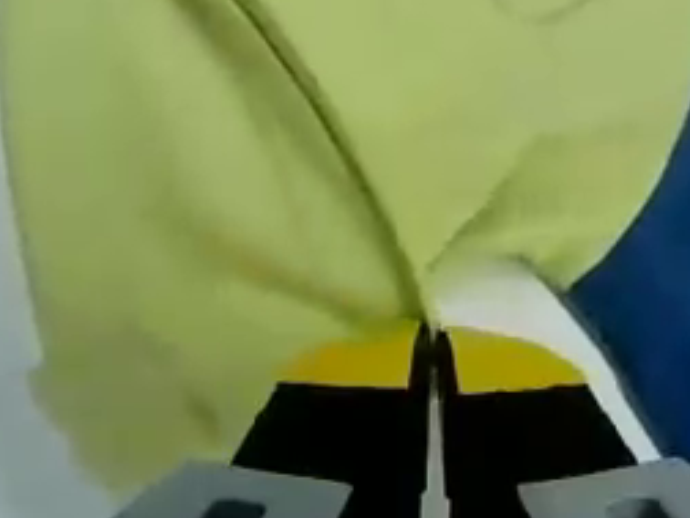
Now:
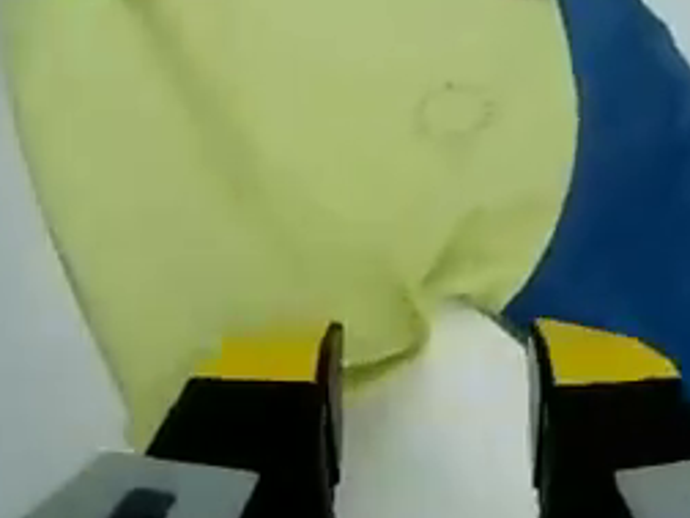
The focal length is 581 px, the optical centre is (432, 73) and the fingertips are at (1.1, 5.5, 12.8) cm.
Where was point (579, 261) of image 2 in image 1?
[680, 226]
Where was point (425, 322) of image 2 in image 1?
[452, 283]
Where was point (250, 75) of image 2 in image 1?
out of view
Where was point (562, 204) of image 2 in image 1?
[677, 135]
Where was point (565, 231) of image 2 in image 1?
[672, 178]
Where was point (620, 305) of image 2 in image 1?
out of view
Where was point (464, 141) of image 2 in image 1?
[551, 22]
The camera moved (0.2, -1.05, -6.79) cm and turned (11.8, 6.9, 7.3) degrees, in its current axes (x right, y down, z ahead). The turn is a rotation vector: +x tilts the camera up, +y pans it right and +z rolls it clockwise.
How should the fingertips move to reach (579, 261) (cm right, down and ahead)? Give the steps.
Match in image 1: (680, 226)
Lens distortion: too large to triangulate
Estimated depth ≈ 20.1 cm
Right of the camera ≈ 5.4 cm
Down from the camera ≈ 6.9 cm
From the fingertips = (right, down, depth) - fingertips = (5.4, 6.9, 20.1) - (1.1, 5.5, 12.8) = (4.3, 1.4, 7.3) cm
Between the fingers? no
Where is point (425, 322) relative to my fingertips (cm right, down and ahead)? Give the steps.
Match in image 1: (452, 283)
Lens distortion: too large to triangulate
Estimated depth ≈ 18.8 cm
Right of the camera ≈ -0.2 cm
Down from the camera ≈ 8.6 cm
From the fingertips = (right, down, depth) - fingertips = (-0.2, 8.6, 18.8) - (1.1, 5.5, 12.8) = (-1.3, 3.1, 6.0) cm
Between the fingers? no
